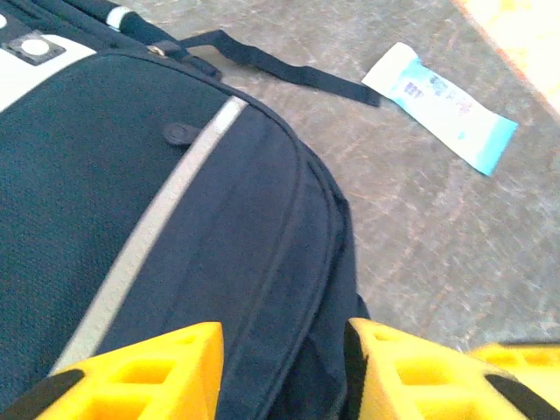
Let me know the depth of pixel x=122, y=109. A rough figure will do.
Answer: 0.20 m
What is the depth value of pixel x=407, y=150? A rough figure will do.
Answer: 0.37 m
Would pixel x=435, y=362 be farther from the viewpoint than pixel x=365, y=13? (Y/N)
Answer: N
Camera-to-pixel x=519, y=96 range? A rough figure will do.
Answer: 0.45 m
Estimate the camera's range to pixel x=187, y=236. A rough figure will do.
Answer: 0.18 m
